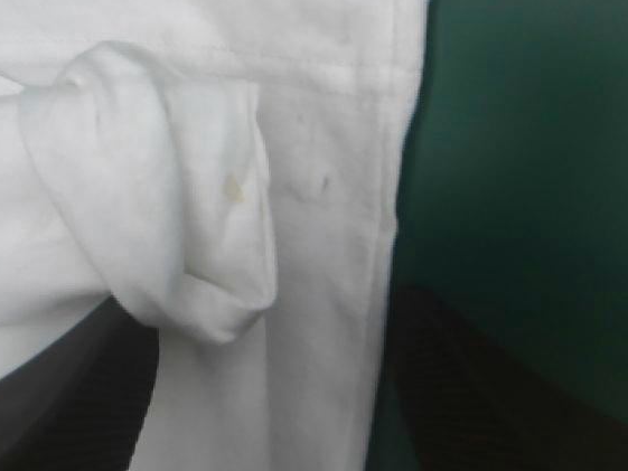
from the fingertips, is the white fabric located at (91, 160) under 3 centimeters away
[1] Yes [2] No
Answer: 2
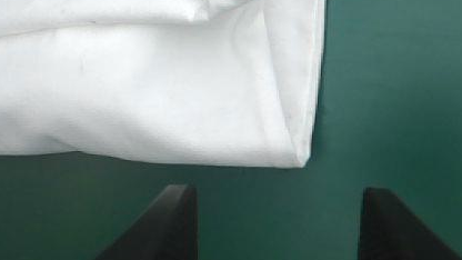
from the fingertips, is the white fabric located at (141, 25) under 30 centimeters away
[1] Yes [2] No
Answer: 1
